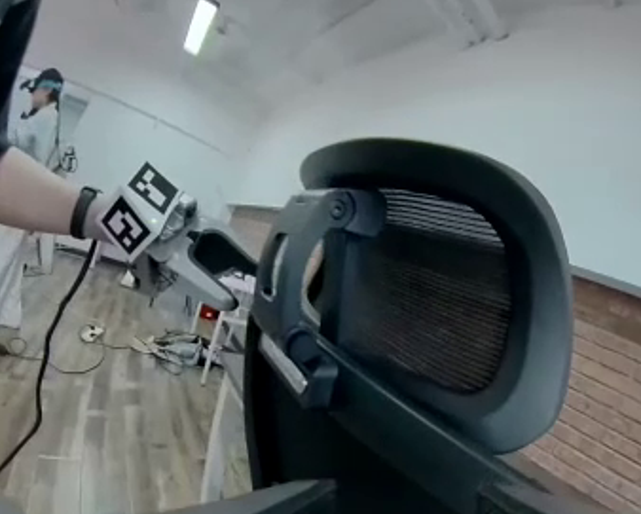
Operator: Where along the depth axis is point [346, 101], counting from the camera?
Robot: Point [346, 101] appears at a camera distance of 104.3 inches.
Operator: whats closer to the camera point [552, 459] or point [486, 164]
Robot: Of point [552, 459] and point [486, 164], the shallower in depth is point [486, 164].
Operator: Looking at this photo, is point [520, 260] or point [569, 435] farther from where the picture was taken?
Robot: Between point [520, 260] and point [569, 435], the one lying at greater depth is point [569, 435].
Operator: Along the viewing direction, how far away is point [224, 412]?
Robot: Point [224, 412] appears at a camera distance of 30.0 inches.
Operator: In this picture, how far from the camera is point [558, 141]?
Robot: The picture puts point [558, 141] at a depth of 35.1 inches.
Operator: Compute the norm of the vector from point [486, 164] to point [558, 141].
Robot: The distance separating point [486, 164] and point [558, 141] is roughly 46.5 inches.
